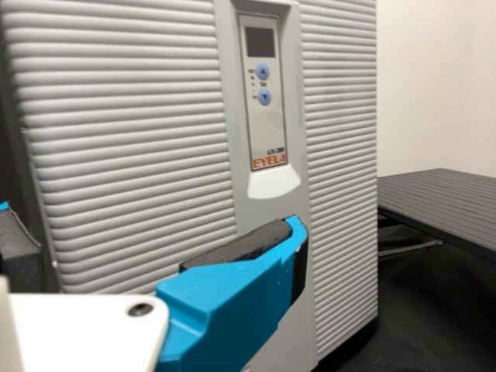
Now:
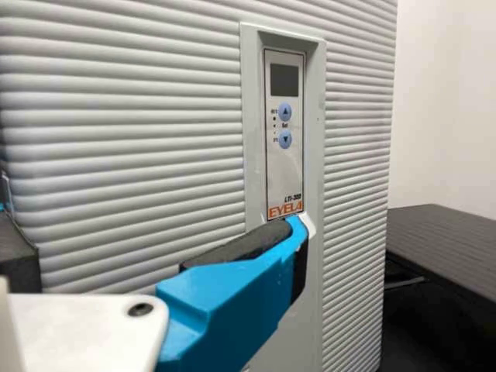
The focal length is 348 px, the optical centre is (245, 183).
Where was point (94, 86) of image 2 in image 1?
[85, 52]
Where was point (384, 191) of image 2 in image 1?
[371, 148]
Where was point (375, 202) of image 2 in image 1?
[362, 158]
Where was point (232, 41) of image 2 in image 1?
[206, 9]
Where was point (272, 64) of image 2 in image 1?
[247, 28]
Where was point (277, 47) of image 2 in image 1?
[250, 11]
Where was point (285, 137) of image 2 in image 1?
[264, 95]
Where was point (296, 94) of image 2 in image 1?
[272, 55]
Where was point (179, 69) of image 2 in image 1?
[159, 35]
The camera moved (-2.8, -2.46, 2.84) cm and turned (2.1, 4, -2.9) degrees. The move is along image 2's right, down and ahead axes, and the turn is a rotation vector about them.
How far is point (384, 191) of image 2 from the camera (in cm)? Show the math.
Same point in image 1: (371, 148)
Lens distortion: small
With the camera's turn undone = (371, 148) rotated by (-2.1, -4, 2.9) degrees = (345, 167)
Parallax in x = 345 - 384 = -39 px
Pixels from centre = 345 - 245 = 100 px
Depth = (focal length * move right - pixels from centre * move ahead) / parallax = (348 * (-2.8) - 100 * 2.84) / (-39) = (-974.4 - 284) / (-39) = -1258.4 / (-39) = 32.3 cm
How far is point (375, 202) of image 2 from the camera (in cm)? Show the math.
Same point in image 1: (362, 158)
Lens distortion: small
With the camera's turn undone = (362, 158) rotated by (-2.1, -4, 2.9) degrees = (336, 176)
Parallax in x = 336 - 375 = -39 px
Pixels from centre = 336 - 245 = 91 px
Depth = (focal length * move right - pixels from centre * move ahead) / parallax = (348 * (-2.8) - 91 * 2.84) / (-39) = (-974.4 - 258.44) / (-39) = -1232.84 / (-39) = 31.6 cm
